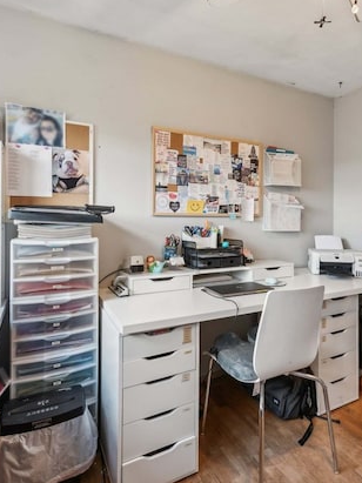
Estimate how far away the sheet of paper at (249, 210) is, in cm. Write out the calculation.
Edges: (248, 198), (248, 221)
Physical size ≈ 19.7 cm
Size in the image = 221 - 198 = 23 px
Focal length ≈ 300 px
Depth = focal length × physical size / size in the image = 300 × 19.7 / 23 = 257.0 cm
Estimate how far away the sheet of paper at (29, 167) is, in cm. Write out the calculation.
Edges: (29, 144), (29, 197)
Physical size ≈ 30.8 cm
Size in the image = 197 - 144 = 53 px
Depth = focal length × physical size / size in the image = 300 × 30.8 / 53 = 174.3 cm
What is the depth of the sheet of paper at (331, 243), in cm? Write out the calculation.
Edges: (314, 242), (343, 242)
Physical size ≈ 26.3 cm
Size in the image = 343 - 314 = 29 px
Depth = focal length × physical size / size in the image = 300 × 26.3 / 29 = 272.1 cm
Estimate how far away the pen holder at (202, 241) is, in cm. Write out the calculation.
Edges: (181, 240), (217, 241)
Physical size ≈ 25.7 cm
Size in the image = √((217 - 181)² + (241 - 240)²) = 36 px
Depth = focal length × physical size / size in the image = 300 × 25.7 / 36 = 214.2 cm
